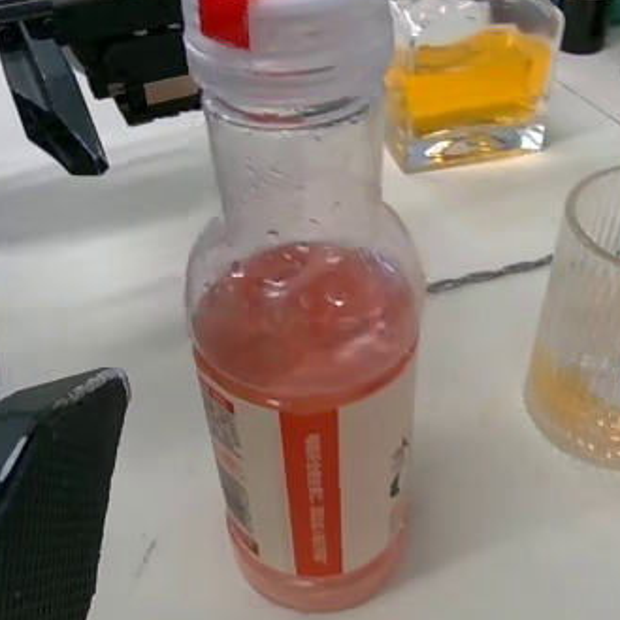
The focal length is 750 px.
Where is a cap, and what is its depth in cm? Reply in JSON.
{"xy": [319, 21], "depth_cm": 12.5}
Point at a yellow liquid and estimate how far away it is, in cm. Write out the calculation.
Location: (487, 78)
Edge pixels: (467, 39), (478, 125)
Apparent span = √((478 − 467)² + (125 − 39)²) = 87 px
True span ≈ 4.8 cm
Depth = focal length × true span / apparent span = 750 × 4.8 / 87 = 41.4 cm
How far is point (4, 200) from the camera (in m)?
0.43
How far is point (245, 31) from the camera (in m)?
0.12
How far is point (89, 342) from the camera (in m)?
0.34
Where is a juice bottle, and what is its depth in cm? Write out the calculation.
Location: (306, 289)
Edge pixels: (188, 273), (418, 270)
Apparent span = √((418 − 188)² + (273 − 270)²) = 230 px
True span ≈ 5.6 cm
Depth = focal length × true span / apparent span = 750 × 5.6 / 230 = 18.3 cm
